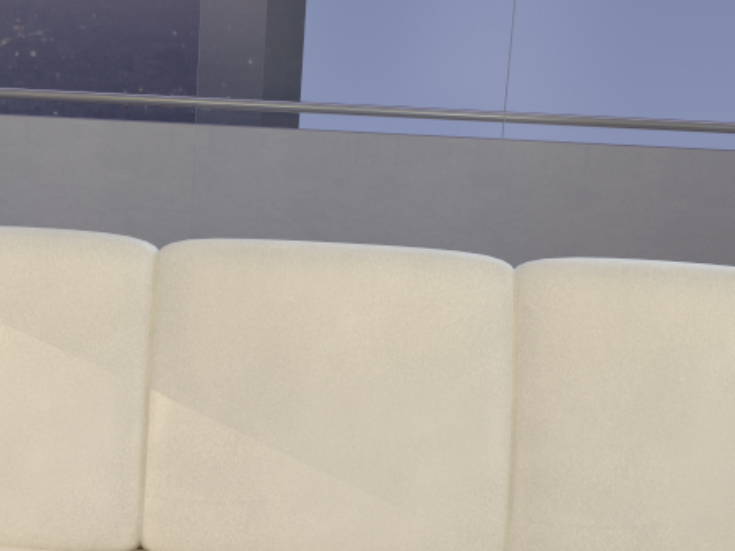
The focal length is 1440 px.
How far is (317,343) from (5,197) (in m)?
3.85

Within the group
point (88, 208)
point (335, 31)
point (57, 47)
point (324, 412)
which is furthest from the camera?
point (57, 47)

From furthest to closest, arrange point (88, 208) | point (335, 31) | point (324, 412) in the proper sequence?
1. point (88, 208)
2. point (335, 31)
3. point (324, 412)

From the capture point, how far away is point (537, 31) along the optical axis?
4.73 m

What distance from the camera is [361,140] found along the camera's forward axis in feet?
15.6

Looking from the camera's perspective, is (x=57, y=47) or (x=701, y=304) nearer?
(x=701, y=304)

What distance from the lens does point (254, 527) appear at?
2217 millimetres

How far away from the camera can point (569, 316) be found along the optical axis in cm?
231

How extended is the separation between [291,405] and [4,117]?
3866 millimetres

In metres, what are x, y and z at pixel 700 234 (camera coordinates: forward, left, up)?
(4.87, -1.07, 0.13)

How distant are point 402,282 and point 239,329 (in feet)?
0.88

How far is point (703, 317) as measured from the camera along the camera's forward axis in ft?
7.60

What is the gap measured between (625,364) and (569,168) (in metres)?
2.58

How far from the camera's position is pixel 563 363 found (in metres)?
2.29

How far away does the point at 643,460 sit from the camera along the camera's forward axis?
2.26m

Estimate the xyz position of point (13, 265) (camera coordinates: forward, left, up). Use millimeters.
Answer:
(2251, 561, 17)

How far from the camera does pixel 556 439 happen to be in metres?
2.27

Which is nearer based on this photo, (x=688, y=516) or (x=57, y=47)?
(x=688, y=516)

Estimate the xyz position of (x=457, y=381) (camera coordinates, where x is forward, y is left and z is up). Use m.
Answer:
(2.27, -0.14, -0.16)

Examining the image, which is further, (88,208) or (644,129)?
(88,208)

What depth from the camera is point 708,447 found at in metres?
2.27

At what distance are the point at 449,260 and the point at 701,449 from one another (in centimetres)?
48

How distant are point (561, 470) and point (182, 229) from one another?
3.79 metres
